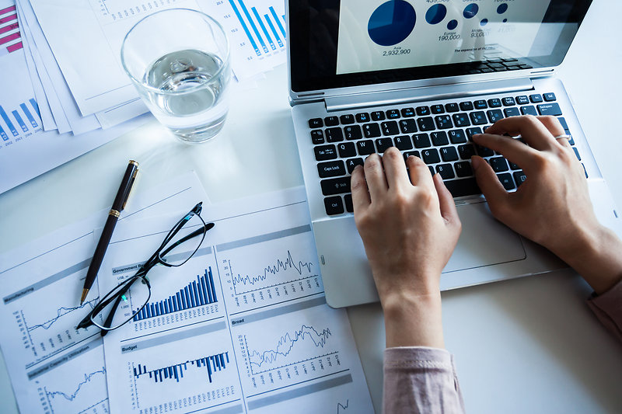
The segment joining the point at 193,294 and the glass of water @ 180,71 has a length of 212 millimeters.
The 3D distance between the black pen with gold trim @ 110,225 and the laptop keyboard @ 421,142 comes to 280 millimeters.
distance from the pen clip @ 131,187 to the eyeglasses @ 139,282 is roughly 84 millimeters
